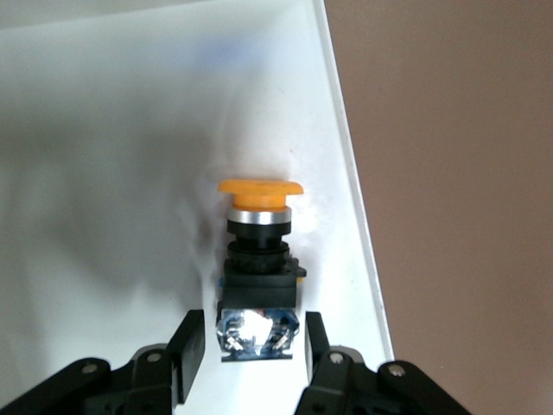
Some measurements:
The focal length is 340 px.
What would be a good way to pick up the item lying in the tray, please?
Grip the body gently from both sides.

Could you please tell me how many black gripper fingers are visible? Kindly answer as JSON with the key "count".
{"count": 2}

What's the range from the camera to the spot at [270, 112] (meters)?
0.180

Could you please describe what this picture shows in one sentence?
A push-button switch with an orange top, a black body and a clear base lies in a white tray on a brown surface, with two black gripper fingers at the bottom of the view.

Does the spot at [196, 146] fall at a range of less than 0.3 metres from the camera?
yes

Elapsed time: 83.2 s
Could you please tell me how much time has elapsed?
The elapsed time is 83.2 seconds.

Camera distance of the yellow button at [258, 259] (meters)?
0.153

